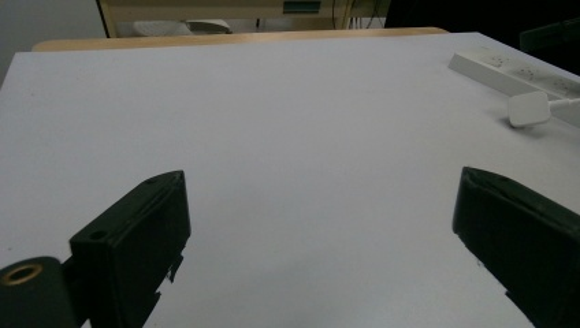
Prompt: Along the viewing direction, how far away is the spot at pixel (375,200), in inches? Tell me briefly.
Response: From where the picture was taken, the spot at pixel (375,200) is about 9.2 inches away.

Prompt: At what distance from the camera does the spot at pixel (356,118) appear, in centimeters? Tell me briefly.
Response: In camera coordinates, the spot at pixel (356,118) has a depth of 32.1 centimeters.

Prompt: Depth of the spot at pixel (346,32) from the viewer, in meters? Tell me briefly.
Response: From the viewpoint of this photo, the spot at pixel (346,32) is 0.599 meters away.

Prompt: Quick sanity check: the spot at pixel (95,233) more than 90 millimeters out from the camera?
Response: no

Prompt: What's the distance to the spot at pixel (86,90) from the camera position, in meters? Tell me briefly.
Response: The distance between the lens and the spot at pixel (86,90) is 0.301 meters.

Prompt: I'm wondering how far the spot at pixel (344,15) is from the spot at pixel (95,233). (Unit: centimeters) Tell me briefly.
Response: distance from the spot at pixel (95,233) to the spot at pixel (344,15) is roughly 174.0 centimeters

